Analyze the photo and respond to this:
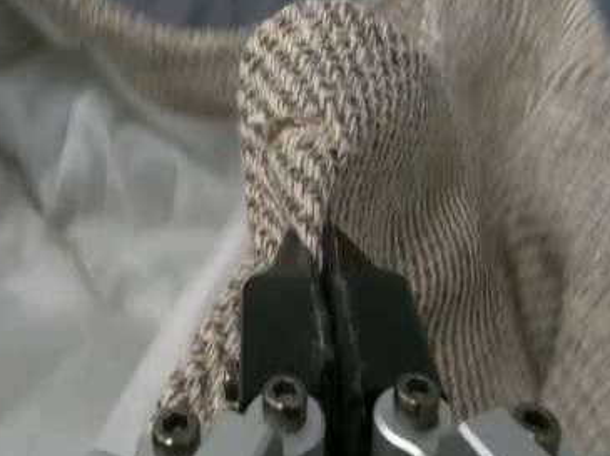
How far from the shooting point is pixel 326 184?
0.140 m

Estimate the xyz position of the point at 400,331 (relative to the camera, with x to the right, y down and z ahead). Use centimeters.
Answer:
(1.8, 1.5, 10.7)

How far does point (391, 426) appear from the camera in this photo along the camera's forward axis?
0.293 feet

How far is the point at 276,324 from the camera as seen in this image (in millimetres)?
107

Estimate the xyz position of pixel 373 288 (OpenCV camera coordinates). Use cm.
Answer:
(1.4, 1.0, 11.6)

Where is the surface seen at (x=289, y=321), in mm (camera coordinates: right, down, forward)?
(-3, 14, 108)

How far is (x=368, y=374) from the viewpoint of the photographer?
0.098 metres

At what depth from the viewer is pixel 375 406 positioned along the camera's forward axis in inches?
3.65

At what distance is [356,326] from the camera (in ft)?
0.351

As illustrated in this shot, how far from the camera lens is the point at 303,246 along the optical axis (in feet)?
0.435

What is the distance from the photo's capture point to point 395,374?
98 millimetres

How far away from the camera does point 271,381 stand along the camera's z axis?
0.302 ft
